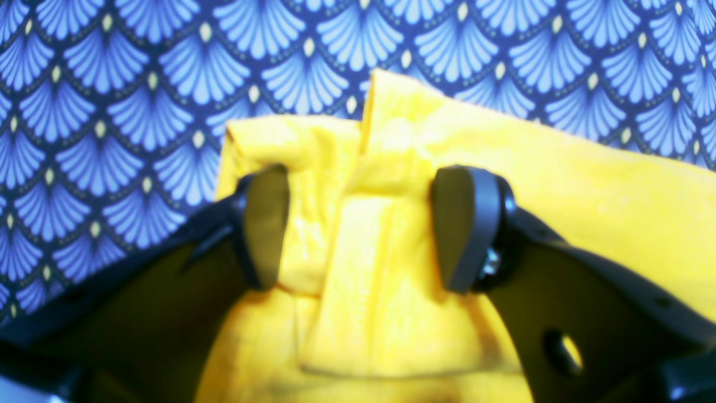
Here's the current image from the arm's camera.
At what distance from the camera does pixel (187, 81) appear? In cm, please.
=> 11.5cm
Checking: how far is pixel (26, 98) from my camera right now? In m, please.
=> 0.113m
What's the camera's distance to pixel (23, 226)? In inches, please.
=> 4.7in
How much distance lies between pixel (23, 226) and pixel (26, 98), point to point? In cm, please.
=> 5.0cm
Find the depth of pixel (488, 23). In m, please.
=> 0.117m
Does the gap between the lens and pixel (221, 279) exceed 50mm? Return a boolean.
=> true
